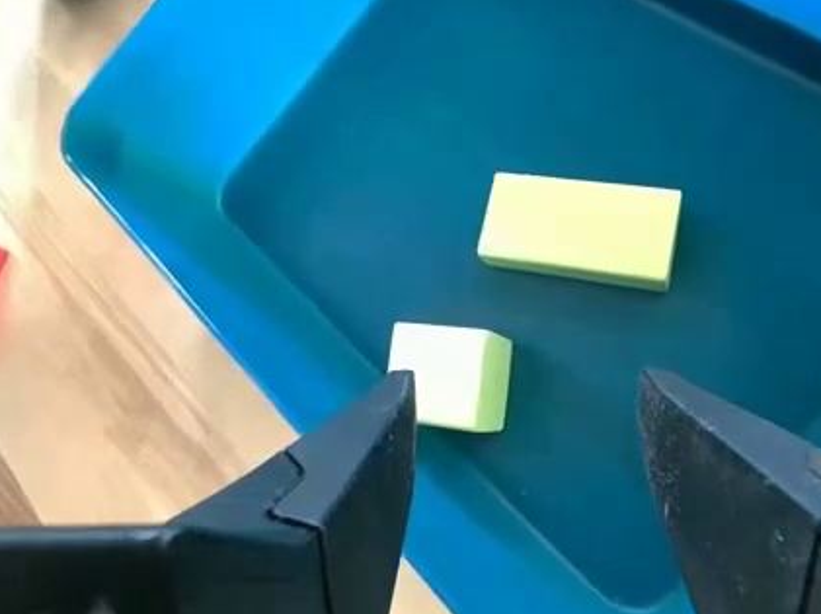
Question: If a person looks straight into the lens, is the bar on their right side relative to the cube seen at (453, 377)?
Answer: No

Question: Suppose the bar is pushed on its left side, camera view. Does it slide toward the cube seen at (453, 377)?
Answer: No

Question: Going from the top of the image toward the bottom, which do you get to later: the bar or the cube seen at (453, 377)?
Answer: The cube

